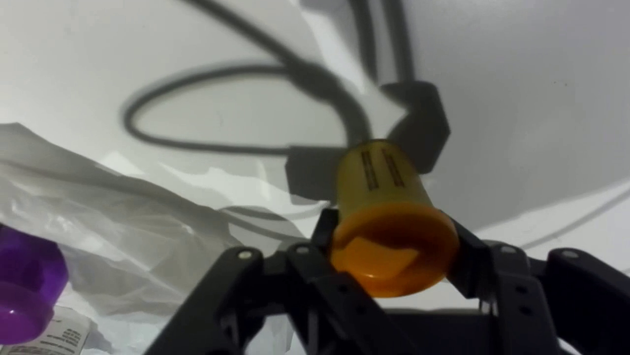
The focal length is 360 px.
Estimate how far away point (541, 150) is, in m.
0.18
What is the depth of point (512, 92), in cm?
16.1
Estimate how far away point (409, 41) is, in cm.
14.5
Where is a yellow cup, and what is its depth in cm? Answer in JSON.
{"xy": [379, 178], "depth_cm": 14.9}
